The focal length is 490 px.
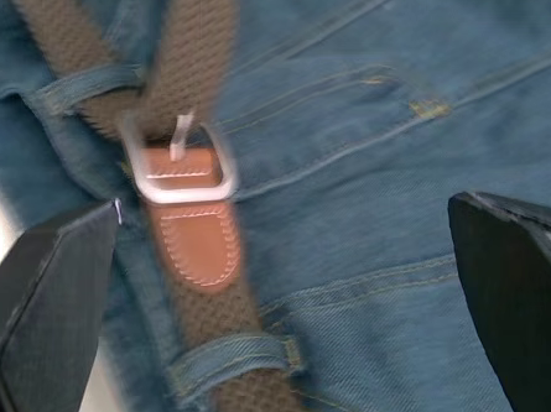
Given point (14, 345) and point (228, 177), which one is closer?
point (14, 345)

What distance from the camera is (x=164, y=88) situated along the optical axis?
164 millimetres

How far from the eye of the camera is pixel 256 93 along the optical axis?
21.6cm

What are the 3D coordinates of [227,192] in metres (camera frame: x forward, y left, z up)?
(0.164, 0.017, 0.005)

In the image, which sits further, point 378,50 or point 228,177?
point 378,50

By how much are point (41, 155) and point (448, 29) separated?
206mm

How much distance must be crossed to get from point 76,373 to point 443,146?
0.182 m

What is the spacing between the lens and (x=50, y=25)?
0.188m

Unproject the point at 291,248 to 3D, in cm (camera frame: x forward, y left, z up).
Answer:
(18.0, -0.5, -1.5)

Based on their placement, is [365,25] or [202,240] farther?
[365,25]

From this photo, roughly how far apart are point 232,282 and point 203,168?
0.038m

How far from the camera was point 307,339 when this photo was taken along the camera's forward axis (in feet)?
0.533

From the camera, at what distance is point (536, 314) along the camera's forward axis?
7.6cm

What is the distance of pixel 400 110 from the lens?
22.3cm

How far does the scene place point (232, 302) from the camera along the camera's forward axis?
0.148 meters

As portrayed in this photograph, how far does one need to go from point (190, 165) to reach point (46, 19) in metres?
0.094

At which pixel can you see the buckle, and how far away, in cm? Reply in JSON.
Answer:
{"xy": [181, 163], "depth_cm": 15.9}

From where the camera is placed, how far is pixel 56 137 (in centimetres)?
17.7
